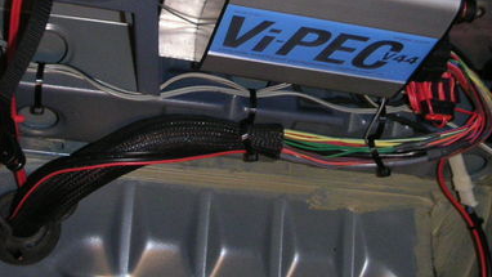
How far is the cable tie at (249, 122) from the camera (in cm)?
61.0
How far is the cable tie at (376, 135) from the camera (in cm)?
60.0
